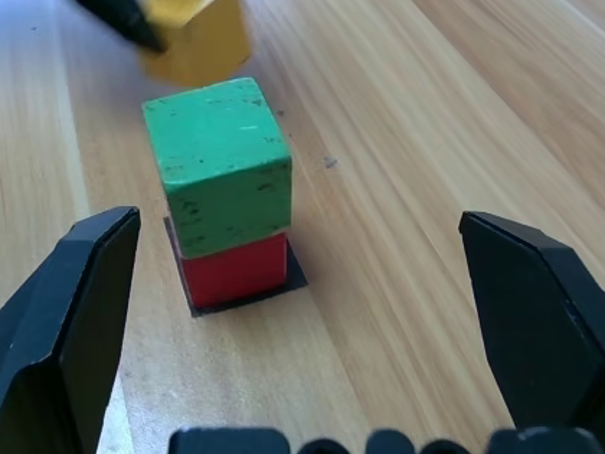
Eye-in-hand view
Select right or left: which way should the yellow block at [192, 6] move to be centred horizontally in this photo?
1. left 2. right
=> 2. right
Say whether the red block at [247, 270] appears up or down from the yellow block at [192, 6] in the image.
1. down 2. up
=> 1. down
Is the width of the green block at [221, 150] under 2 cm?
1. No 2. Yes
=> 1. No
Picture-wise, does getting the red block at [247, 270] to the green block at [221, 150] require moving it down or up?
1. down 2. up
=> 2. up
